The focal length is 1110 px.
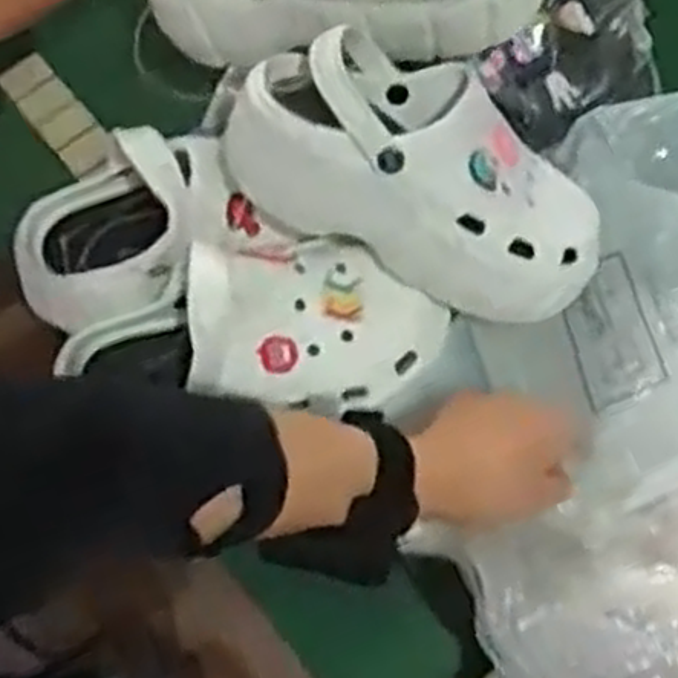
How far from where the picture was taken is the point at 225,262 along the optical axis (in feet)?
2.15

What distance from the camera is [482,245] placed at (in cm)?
65.2

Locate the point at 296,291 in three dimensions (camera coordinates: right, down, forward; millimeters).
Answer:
(-26, -29, 678)

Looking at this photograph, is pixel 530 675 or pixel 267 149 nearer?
pixel 530 675

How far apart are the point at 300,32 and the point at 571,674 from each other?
1.340 feet

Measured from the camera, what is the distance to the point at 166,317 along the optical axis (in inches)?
27.67

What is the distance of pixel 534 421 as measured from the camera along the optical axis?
59.8 cm

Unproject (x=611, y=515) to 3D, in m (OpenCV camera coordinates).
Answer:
(0.158, 0.102, 0.647)

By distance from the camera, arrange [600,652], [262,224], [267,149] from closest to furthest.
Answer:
[600,652], [267,149], [262,224]

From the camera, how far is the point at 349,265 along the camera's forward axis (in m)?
0.69

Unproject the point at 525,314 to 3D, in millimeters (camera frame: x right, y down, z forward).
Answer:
(117, -15, 690)

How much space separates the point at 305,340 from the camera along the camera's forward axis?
2.220ft

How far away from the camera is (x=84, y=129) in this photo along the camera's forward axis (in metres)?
0.85

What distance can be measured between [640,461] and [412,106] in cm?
25.6

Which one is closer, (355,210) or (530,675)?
(530,675)

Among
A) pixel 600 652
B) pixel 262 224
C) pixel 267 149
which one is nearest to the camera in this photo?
pixel 600 652

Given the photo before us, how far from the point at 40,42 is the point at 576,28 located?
391 mm

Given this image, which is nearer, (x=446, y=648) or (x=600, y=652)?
(x=600, y=652)

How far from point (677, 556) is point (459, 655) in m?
0.16

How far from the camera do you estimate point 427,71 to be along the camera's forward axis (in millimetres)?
684

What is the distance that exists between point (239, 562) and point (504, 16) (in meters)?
0.37

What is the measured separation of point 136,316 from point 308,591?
198 millimetres

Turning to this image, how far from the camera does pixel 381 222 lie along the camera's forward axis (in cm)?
65.0
